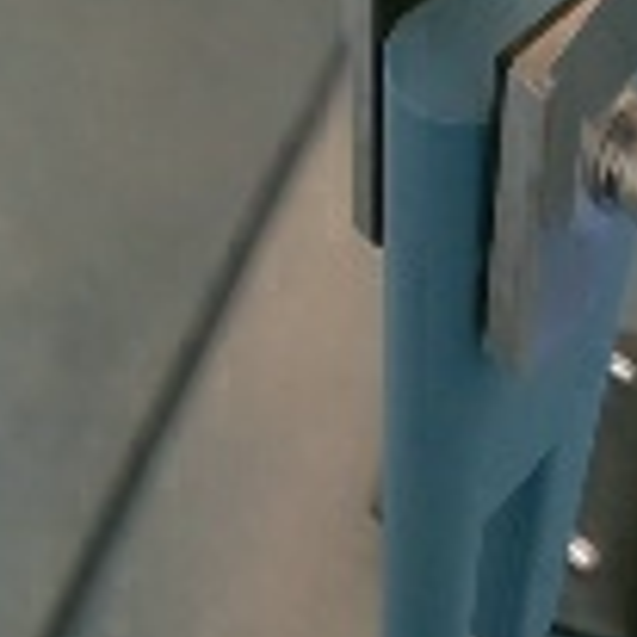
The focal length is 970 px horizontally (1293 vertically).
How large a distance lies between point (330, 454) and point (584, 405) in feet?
0.800

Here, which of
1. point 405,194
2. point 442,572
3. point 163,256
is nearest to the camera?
point 405,194

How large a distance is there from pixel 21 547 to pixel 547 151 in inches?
12.79

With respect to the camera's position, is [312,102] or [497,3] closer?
[497,3]

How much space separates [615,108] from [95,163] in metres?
0.381

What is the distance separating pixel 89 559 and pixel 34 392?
0.187 feet

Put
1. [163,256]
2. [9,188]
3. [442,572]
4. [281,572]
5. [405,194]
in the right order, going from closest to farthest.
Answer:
[405,194], [442,572], [281,572], [9,188], [163,256]

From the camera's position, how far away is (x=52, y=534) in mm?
398

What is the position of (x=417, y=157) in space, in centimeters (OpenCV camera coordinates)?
(1.2, -1.5, 12.2)

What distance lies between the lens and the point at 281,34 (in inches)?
21.96

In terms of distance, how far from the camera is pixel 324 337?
46.1 cm

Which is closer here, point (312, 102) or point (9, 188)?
point (9, 188)

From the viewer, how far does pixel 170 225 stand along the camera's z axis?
1.561 ft

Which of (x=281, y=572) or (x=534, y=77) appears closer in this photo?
(x=534, y=77)

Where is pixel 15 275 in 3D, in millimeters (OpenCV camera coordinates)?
(-127, -13, 426)

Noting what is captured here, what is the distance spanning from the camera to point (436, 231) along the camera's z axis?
12.8 cm

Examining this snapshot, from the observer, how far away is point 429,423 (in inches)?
6.03

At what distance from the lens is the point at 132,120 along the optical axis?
48.3 centimetres

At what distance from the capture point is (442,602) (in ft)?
0.603

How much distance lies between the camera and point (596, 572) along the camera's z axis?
1.173ft

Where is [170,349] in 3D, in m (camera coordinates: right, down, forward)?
(-0.067, 0.011, 0.454)

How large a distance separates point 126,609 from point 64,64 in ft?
0.644

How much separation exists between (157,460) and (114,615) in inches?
2.40
